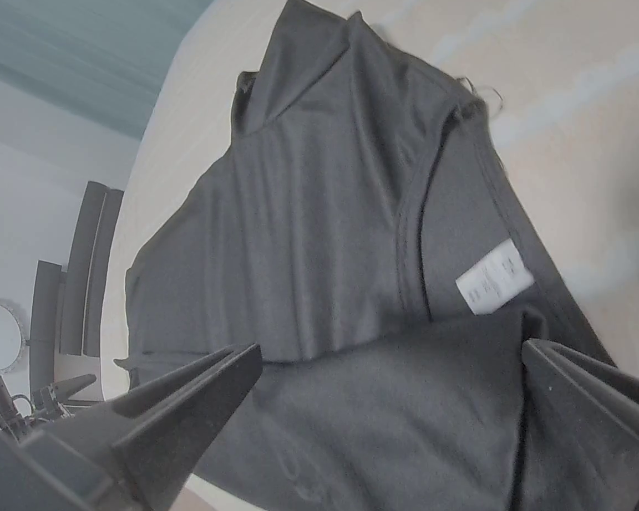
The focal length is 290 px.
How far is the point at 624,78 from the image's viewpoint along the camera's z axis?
0.067 m

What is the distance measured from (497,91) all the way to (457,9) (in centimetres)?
8.4

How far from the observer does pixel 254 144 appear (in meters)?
0.255

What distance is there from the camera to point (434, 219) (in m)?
0.129

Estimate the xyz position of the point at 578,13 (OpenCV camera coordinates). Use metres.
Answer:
(0.135, -0.129, 0.079)

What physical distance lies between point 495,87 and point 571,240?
89 mm

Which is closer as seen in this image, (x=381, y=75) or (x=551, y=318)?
(x=551, y=318)

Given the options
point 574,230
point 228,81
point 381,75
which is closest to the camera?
point 574,230

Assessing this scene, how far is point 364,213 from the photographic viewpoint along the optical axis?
0.155 metres

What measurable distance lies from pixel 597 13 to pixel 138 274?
620mm

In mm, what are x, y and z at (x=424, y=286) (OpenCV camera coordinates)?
(48, 16, 128)

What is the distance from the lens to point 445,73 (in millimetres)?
134

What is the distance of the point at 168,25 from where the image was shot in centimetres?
129.3

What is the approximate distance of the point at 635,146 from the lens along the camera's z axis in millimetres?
67

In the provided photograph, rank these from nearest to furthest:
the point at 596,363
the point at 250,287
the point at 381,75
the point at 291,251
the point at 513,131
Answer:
1. the point at 596,363
2. the point at 513,131
3. the point at 381,75
4. the point at 291,251
5. the point at 250,287

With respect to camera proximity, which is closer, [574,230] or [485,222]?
[574,230]

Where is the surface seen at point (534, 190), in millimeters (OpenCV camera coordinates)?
(92, -26, 100)

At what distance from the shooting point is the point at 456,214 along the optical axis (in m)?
0.122

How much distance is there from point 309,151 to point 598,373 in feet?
0.654

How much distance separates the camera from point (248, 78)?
27.9 cm

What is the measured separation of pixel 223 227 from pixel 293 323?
0.134 m

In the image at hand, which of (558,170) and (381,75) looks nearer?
(558,170)

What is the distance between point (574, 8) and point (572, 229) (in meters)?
0.132
